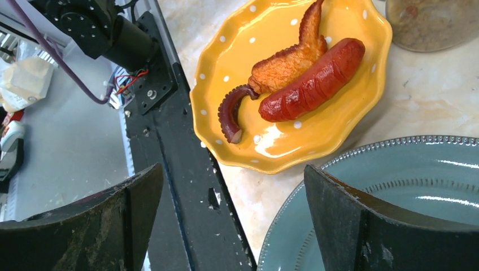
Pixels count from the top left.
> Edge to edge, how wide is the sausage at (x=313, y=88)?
2.7 centimeters wide.
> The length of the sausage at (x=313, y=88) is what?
around 9.1 centimeters
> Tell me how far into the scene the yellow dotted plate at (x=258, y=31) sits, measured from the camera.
Its depth is about 26.9 centimeters.
